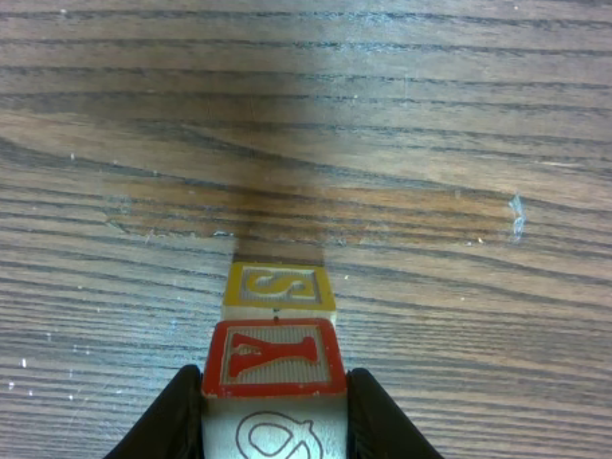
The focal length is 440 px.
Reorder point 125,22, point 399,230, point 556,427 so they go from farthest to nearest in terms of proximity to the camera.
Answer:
point 556,427
point 399,230
point 125,22

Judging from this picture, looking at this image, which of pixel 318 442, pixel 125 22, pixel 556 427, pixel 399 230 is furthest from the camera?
pixel 556 427

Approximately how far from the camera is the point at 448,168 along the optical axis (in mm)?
136

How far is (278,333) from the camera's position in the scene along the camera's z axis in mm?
98

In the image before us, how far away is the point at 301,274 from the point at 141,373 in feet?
0.225

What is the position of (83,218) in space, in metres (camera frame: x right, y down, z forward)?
(-0.068, -0.004, 0.131)

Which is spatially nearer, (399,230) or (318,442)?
(318,442)

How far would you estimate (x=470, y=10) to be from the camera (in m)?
0.122

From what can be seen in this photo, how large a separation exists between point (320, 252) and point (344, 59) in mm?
59

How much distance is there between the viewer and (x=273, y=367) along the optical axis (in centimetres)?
8.7

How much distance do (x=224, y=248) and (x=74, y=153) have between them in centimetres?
5.2

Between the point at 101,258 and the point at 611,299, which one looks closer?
the point at 101,258

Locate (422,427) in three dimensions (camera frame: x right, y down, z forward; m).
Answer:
(0.044, 0.075, 0.166)

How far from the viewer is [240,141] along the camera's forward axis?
12.8 cm

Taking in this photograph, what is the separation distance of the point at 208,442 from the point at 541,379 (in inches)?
5.33

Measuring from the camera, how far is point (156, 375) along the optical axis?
0.150 m

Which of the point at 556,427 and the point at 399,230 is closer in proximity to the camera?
the point at 399,230

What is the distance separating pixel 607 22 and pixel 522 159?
43 mm

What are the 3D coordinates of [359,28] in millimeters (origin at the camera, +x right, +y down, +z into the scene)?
(15, -56, 121)

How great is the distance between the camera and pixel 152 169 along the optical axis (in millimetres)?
128

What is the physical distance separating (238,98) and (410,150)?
0.053 metres

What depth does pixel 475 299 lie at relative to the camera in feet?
0.495

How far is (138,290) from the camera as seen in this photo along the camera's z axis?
140mm
